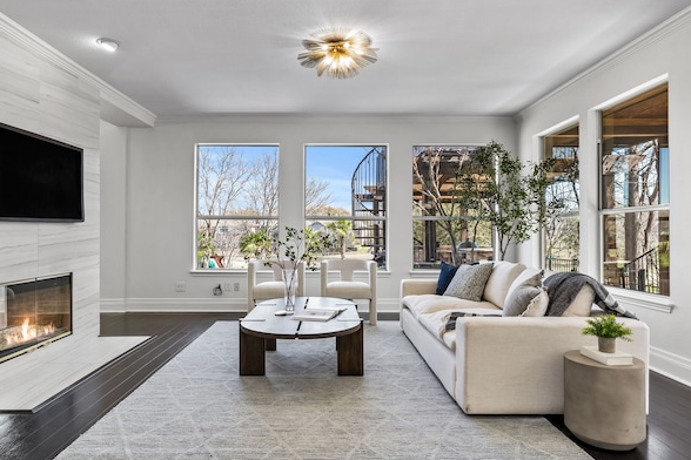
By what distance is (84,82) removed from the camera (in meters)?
4.27

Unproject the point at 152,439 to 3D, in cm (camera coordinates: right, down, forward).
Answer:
(-100, 108, 219)

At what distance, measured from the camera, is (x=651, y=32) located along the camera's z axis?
3418 mm

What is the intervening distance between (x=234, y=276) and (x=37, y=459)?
3.92 meters

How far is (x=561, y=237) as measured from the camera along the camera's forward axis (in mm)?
5013

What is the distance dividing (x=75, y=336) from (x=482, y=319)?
3.78 metres

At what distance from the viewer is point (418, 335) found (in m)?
3.70

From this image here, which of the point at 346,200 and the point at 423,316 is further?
the point at 346,200

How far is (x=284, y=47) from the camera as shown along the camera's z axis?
3702 millimetres

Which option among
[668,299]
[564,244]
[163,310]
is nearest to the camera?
[668,299]

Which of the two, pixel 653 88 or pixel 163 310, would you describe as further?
pixel 163 310

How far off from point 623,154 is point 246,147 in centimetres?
449

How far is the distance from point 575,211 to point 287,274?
134 inches

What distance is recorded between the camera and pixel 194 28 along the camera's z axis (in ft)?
11.0

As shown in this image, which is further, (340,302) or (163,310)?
(163,310)

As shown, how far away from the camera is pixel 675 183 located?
3.27 meters

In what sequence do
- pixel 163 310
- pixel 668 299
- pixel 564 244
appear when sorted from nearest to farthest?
pixel 668 299 → pixel 564 244 → pixel 163 310

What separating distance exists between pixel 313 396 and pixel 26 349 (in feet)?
8.19

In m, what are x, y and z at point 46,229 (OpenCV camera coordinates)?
(-2.58, 0.00, 3.69)

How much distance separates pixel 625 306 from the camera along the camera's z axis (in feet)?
12.5

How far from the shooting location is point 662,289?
11.4 feet

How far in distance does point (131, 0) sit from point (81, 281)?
8.81 feet

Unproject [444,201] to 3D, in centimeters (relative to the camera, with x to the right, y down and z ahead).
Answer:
(138, -40, 601)
